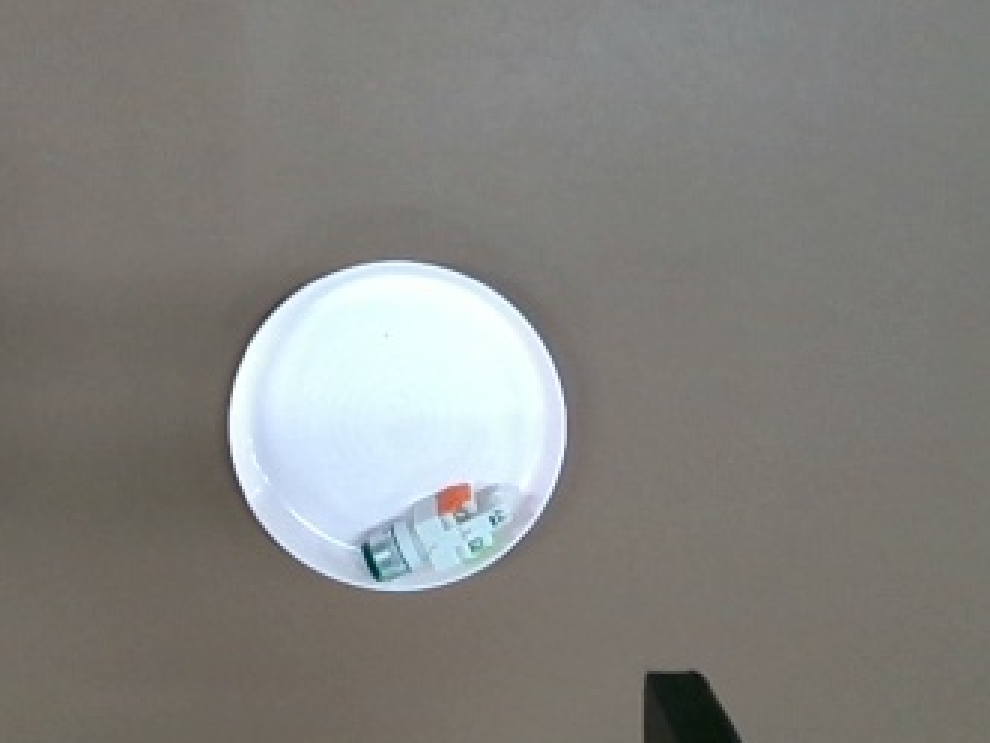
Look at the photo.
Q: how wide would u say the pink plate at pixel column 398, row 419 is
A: Just about 18.5cm.
